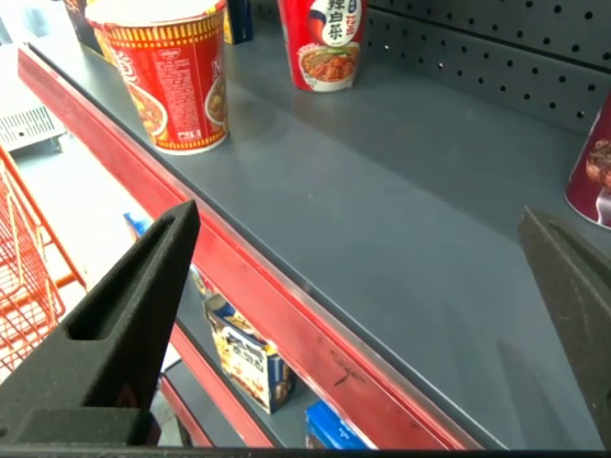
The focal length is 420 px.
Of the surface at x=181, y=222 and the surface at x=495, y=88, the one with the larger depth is the surface at x=495, y=88.
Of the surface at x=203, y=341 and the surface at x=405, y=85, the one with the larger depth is the surface at x=203, y=341.
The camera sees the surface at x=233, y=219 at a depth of 31.7 cm.
